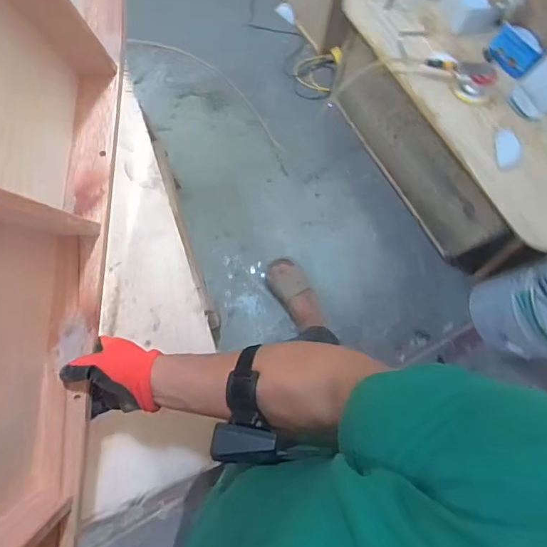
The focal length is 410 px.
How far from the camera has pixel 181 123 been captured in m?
1.566

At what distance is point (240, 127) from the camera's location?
1.538m

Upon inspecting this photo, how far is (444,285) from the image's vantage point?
4.913ft

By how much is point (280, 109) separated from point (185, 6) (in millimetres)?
555

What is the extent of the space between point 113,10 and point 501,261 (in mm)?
1246

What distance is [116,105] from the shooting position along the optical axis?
593 millimetres

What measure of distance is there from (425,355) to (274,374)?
3.698 feet

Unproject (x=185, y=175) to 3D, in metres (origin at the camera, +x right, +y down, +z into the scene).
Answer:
(-0.336, -0.384, 1.542)

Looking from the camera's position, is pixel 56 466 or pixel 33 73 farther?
pixel 56 466

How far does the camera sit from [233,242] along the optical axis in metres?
1.524

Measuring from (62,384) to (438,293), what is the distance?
1250mm

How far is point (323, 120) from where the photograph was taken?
5.126 feet

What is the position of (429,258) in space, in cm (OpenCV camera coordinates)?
(56.7, -6.9, 152.9)

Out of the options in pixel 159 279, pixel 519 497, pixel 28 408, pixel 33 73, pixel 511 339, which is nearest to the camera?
pixel 519 497

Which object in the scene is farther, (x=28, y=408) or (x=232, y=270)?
(x=232, y=270)

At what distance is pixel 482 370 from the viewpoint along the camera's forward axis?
4.774 ft

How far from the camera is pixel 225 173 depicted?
1.521 meters

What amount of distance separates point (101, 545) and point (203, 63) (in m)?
1.630

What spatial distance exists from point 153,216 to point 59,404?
0.320 metres

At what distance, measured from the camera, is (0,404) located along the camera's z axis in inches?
19.92

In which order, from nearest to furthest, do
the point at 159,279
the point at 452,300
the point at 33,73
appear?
1. the point at 33,73
2. the point at 159,279
3. the point at 452,300

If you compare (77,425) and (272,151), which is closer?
(77,425)

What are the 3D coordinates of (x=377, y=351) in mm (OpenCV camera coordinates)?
(352, 241, 1481)
